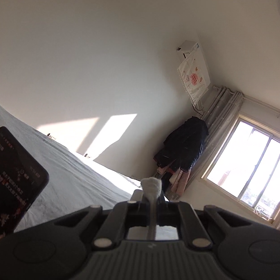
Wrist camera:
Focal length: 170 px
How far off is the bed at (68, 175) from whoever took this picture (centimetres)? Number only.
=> 64.0
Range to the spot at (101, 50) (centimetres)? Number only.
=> 133.4
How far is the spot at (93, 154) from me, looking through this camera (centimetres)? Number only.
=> 180.5
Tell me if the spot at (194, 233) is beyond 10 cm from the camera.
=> Nope
